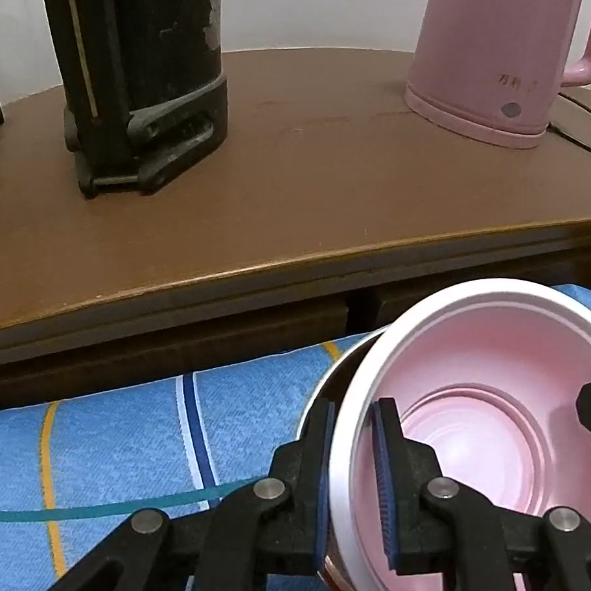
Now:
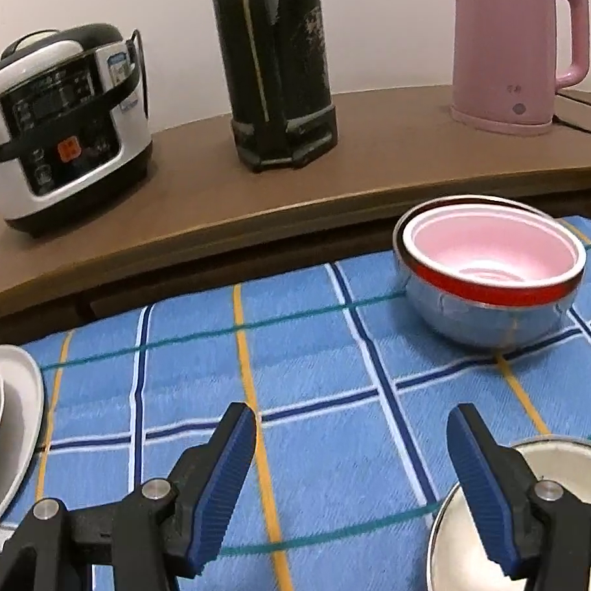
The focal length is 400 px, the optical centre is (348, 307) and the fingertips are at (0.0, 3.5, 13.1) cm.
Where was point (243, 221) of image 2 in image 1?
[43, 320]
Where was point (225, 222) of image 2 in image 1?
[18, 323]
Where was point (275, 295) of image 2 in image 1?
[96, 456]
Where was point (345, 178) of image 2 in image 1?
[219, 215]
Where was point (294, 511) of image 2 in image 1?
out of view
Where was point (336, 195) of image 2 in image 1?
[182, 277]
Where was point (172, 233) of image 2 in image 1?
out of view
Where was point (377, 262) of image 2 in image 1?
[260, 390]
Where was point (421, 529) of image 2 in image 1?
out of view
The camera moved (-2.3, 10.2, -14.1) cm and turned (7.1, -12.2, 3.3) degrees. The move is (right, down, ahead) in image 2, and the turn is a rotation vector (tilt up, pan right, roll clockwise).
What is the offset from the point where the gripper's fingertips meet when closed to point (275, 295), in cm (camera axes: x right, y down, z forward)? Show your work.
Same point in image 1: (96, 456)
Lens distortion: too large to triangulate
Estimated depth ≈ 30.1 cm
Right of the camera = (x - centre x) · depth / focal length = (275 - 348) · 30.1 / 400 = -5.5 cm
Down from the camera = (y - centre y) · depth / focal length = (295 - 307) · 30.1 / 400 = -0.9 cm
Offset = (right, down, depth) - fingertips = (-5.5, -0.9, 30.1) - (0.0, 3.5, 13.1) = (-5.5, -4.4, 17.0) cm
Between the fingers? no
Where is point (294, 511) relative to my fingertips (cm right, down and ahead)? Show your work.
Same point in image 1: out of view, so can't triangulate
Estimated depth ≈ 18.3 cm
Right of the camera ≈ -2.7 cm
Down from the camera ≈ 10.4 cm
Offset = (right, down, depth) - fingertips = (-2.7, 10.4, 18.3) - (0.0, 3.5, 13.1) = (-2.7, 6.9, 5.2) cm
Between the fingers? no
